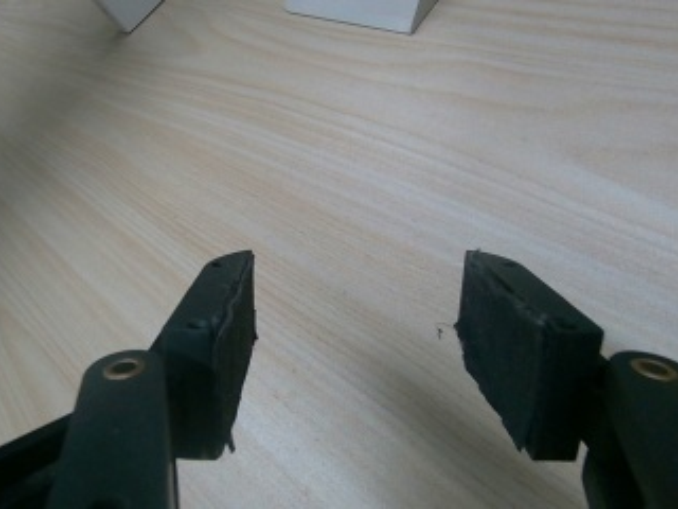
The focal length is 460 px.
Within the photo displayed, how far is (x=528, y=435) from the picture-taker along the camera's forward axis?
0.07 metres

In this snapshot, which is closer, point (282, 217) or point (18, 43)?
point (282, 217)

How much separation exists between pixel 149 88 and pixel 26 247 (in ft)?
0.35

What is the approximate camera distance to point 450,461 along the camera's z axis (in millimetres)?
127

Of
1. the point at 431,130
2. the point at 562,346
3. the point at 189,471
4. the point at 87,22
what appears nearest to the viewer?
the point at 562,346

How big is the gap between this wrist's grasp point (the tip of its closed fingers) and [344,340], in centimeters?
4.5

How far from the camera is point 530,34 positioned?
0.18 metres

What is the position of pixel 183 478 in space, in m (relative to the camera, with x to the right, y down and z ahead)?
(-0.051, 0.073, 0.148)

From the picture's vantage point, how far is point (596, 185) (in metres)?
0.15

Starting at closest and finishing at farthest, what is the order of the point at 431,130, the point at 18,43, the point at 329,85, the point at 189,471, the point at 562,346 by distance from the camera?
the point at 562,346
the point at 189,471
the point at 431,130
the point at 329,85
the point at 18,43

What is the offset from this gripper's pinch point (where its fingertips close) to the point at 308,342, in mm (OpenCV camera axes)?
(-14, 23, 43)

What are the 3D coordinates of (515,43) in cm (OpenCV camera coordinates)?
(6.9, -8.3, 18.3)

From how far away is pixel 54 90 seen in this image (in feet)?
0.96

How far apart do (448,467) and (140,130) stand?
215 mm

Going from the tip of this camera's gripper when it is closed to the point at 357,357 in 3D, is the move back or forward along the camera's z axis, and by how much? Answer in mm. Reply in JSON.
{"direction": "forward", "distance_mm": 35}

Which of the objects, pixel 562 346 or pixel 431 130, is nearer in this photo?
pixel 562 346

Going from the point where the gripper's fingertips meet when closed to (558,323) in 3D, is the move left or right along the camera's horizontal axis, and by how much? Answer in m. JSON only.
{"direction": "right", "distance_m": 0.029}

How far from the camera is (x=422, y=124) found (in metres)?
0.18

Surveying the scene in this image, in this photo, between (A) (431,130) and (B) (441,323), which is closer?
(B) (441,323)

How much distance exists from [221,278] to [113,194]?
0.17 m

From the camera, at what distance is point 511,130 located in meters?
0.17

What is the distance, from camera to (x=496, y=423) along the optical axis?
12.7cm

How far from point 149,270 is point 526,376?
163 mm

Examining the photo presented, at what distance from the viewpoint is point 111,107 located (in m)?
0.26

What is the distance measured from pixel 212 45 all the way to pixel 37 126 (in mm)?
127

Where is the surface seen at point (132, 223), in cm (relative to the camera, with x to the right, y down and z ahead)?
(-9.6, -1.4, 20.9)
